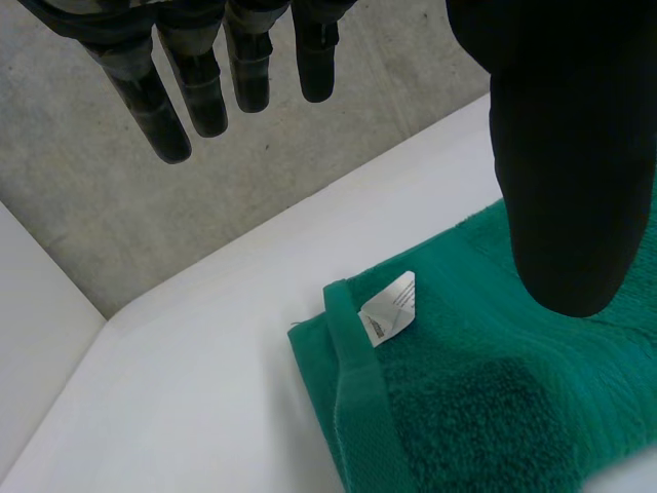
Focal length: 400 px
Prompt: Depth of the point at (270,465) from the viewer in inches?
Response: Roughly 8.2 inches.

Prompt: Does the gap between the lens and the point at (303,294) exceed 10 inches? (yes/no)
Response: Yes.

Prompt: Can you estimate how far the point at (31,462) is from the point at (476,153) in inches?
Response: Roughly 20.8 inches.

Prompt: which is nearer, the point at (159,293) or the point at (476,153)
Response: The point at (476,153).

